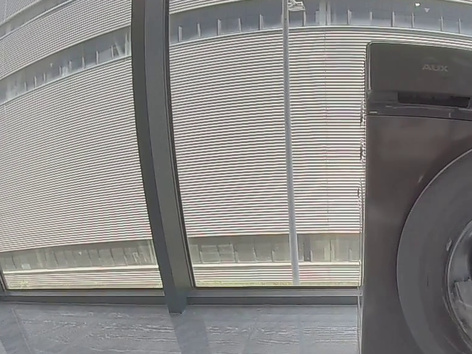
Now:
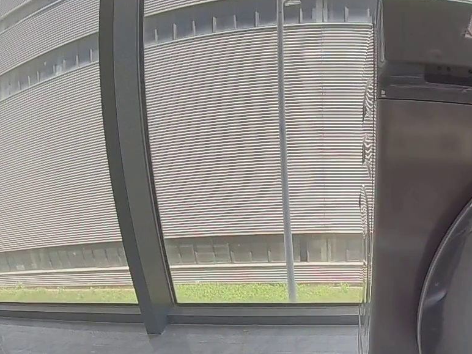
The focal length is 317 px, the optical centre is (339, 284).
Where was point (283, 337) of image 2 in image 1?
[289, 314]
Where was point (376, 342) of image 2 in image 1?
[366, 290]
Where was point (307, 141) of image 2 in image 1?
[312, 140]
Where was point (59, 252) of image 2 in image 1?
[83, 239]
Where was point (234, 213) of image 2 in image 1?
[247, 204]
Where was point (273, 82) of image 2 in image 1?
[280, 83]
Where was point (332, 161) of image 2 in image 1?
[334, 160]
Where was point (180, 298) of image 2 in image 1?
[195, 280]
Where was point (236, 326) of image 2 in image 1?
[247, 305]
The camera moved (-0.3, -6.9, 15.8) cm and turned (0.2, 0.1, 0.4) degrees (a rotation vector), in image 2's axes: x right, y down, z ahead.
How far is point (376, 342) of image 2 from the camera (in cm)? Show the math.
Same point in image 1: (366, 290)
Lens distortion: small
Corrected for the turn = (366, 290) rotated by (-0.2, -0.1, -0.4) degrees = (365, 291)
Parallax in y = 291 - 342 = -51 px
Pixels from centre = 291 - 284 = 7 px
Depth = (focal length * move down - pixels from centre * move ahead) / parallax = (317 * (-6.9) - 7 * 15.8) / (-51) = (-2187.3 - 110.6) / (-51) = -2297.9 / (-51) = 45.1 cm
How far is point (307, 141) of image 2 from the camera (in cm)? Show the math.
Same point in image 1: (312, 140)
Lens distortion: too large to triangulate
Depth by eye ~ 102.5 cm
